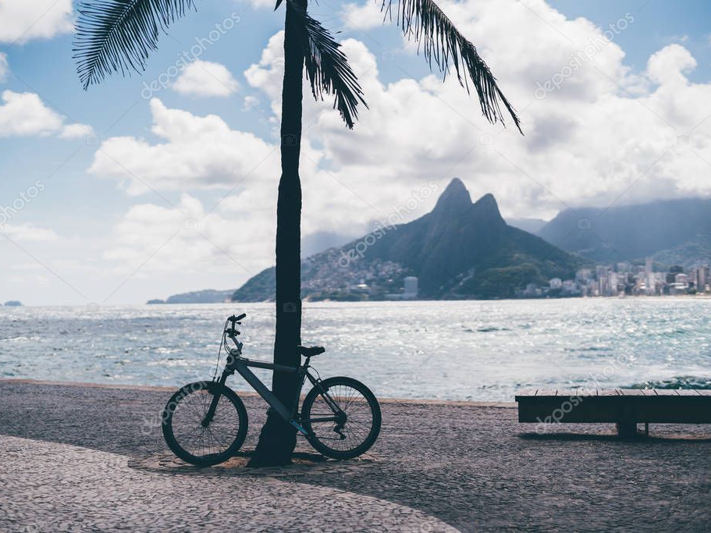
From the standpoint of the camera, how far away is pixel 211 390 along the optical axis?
6.93 meters

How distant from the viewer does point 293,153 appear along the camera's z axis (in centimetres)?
734

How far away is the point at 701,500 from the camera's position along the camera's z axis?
5321mm

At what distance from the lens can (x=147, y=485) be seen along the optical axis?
18.8 feet

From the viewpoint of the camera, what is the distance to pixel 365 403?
7088mm

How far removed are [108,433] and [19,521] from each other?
13.7ft

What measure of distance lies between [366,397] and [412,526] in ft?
8.24

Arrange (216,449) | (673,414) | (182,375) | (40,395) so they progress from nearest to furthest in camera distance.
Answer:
(216,449) → (673,414) → (40,395) → (182,375)

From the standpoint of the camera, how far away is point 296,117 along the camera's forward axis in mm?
7394

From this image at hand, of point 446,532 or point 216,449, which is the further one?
point 216,449

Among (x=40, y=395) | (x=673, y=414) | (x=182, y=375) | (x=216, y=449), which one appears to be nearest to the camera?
(x=216, y=449)

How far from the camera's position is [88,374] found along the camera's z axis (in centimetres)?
3163

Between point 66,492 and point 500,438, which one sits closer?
point 66,492

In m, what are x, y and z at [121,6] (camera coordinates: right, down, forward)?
(-2.65, -2.94, 7.59)

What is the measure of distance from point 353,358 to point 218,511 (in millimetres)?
36552

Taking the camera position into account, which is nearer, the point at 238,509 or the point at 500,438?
the point at 238,509

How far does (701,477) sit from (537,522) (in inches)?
88.5

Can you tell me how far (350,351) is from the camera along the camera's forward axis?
47.7 m

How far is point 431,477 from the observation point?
20.2 feet

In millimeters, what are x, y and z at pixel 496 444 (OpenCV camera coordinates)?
(1669, 2104, 7978)

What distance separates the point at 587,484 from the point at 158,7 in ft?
21.9

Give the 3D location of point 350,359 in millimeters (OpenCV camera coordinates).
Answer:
(-286, 5624, 40718)

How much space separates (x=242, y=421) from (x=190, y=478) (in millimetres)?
927
